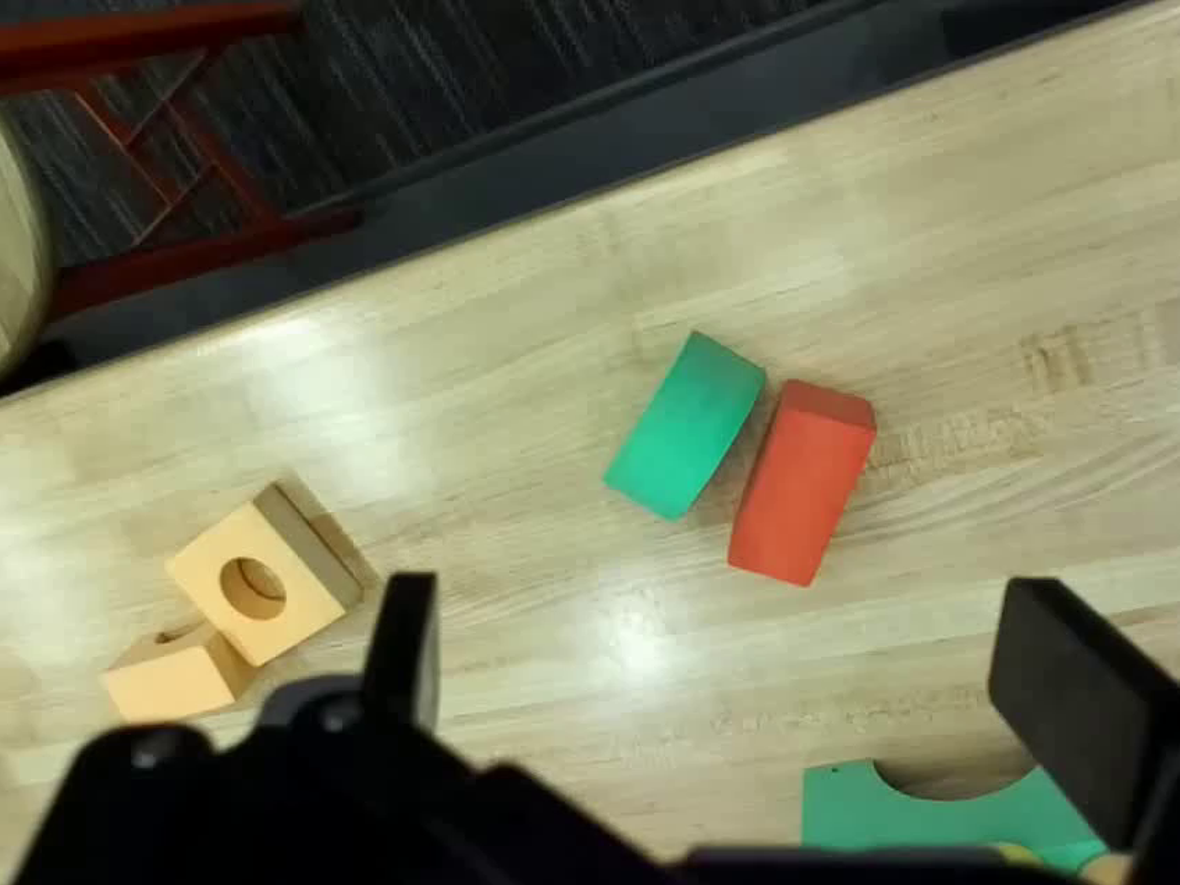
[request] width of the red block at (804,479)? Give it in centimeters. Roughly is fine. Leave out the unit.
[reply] 4
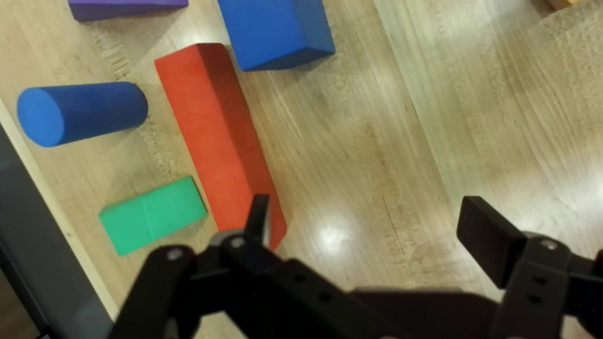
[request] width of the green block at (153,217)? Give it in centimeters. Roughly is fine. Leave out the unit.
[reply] 4
